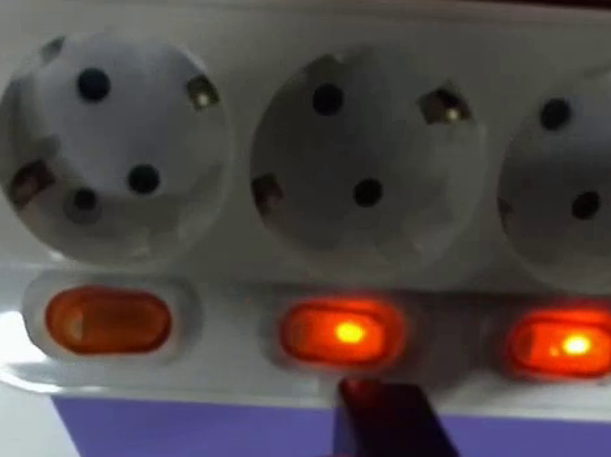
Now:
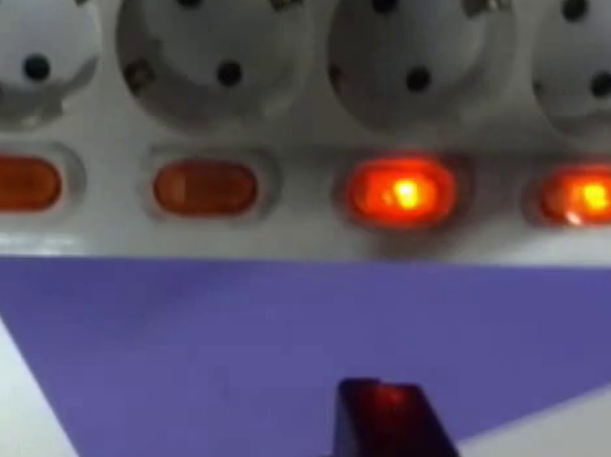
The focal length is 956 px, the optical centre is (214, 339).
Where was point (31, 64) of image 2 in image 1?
[138, 175]
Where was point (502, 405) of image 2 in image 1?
out of view
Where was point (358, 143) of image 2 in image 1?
[530, 287]
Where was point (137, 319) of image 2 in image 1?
[228, 446]
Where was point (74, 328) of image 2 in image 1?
[156, 454]
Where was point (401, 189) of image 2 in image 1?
[575, 340]
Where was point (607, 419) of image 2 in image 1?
out of view
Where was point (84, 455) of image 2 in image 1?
out of view
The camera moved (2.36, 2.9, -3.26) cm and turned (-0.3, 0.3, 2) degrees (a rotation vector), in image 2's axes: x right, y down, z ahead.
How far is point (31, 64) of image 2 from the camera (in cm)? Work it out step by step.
In image 1: (138, 175)
Lens distortion: small
Corrected for the turn = (138, 175) rotated by (0.3, -0.3, -2) degrees = (127, 173)
Shift in y = 173 - 64 = 109 px
Pixels from centre = 173 - 339 = -166 px
Depth = (focal length × move down - pixels from centre × move ahead) / shift = (956 × 2.9 - (-166) × (-3.26)) / 109 = (2772.4 - 541.16) / 109 = 2231.24 / 109 = 20.5 cm
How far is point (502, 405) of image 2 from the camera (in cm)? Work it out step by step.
In image 1: out of view, so can't triangulate
Depth by eye ≈ 27.1 cm
